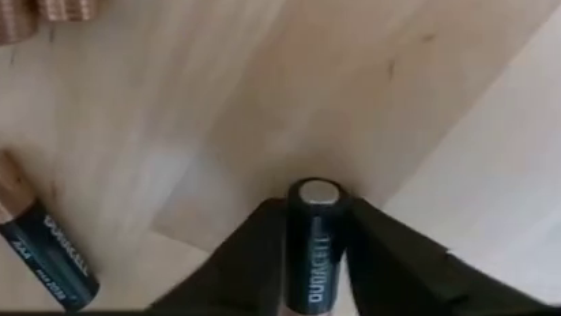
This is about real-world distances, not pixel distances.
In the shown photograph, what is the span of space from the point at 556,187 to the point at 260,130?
63 mm

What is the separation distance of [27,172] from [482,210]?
91mm

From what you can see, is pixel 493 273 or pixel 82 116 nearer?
pixel 82 116

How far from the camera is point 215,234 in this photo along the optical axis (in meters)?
0.092

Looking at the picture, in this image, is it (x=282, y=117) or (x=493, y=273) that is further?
(x=493, y=273)

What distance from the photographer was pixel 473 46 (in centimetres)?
7.4

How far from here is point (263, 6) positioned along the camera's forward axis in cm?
6.7

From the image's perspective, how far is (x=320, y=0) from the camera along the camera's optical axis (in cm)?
6.7

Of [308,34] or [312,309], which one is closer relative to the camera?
[308,34]

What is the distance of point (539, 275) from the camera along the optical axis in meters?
0.108

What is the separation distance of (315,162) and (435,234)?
1.34 inches

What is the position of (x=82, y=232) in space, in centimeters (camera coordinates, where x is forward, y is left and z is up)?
(8.5, 3.9, -1.4)

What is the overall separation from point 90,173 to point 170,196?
0.051 feet

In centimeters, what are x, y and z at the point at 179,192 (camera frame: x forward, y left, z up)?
(8.5, 2.0, -0.7)

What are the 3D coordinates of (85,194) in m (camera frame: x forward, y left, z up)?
(0.083, 0.037, -0.007)

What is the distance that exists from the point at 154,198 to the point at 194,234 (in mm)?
12

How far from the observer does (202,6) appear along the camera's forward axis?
0.066 metres

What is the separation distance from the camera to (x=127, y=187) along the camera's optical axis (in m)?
0.084

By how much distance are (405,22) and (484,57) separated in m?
0.016

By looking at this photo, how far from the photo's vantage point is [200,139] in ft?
0.260

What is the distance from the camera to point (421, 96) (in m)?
0.078
